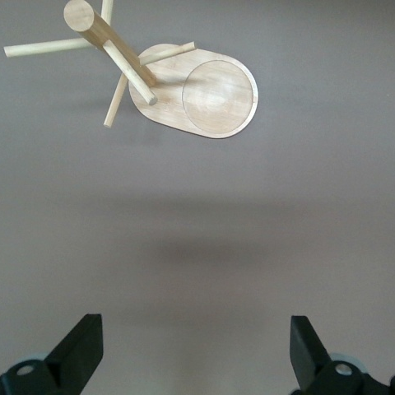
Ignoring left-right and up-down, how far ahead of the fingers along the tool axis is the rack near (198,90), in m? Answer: about 0.384 metres
